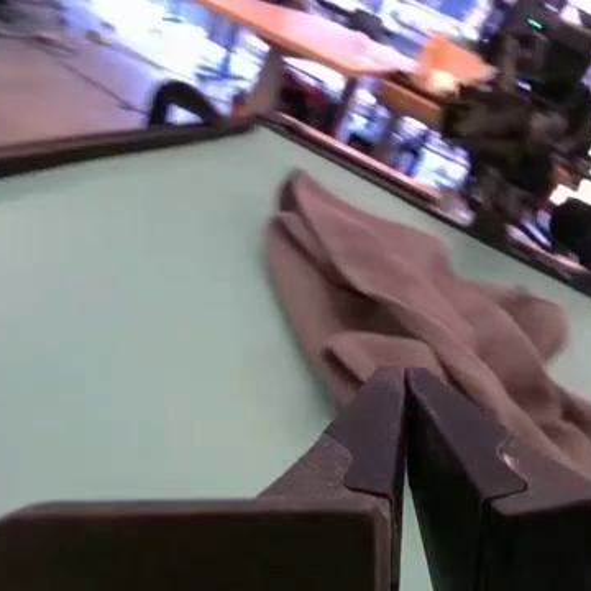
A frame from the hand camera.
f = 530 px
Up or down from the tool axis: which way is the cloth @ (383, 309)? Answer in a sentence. It's down.
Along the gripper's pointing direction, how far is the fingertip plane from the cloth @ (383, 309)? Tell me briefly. Something like 25 centimeters.
